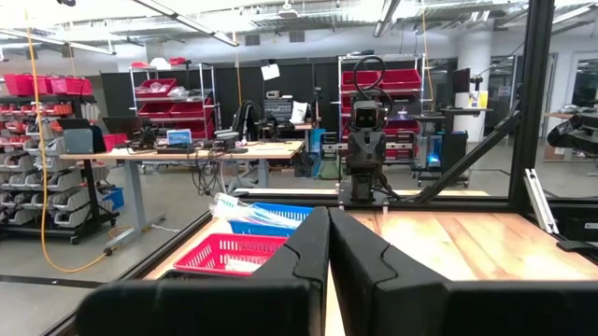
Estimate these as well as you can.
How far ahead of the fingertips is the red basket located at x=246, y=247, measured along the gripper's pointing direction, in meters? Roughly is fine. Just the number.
0.33
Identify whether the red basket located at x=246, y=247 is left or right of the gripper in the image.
left
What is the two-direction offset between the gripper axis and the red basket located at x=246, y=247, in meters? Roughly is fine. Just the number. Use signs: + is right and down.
(-0.10, 0.23)
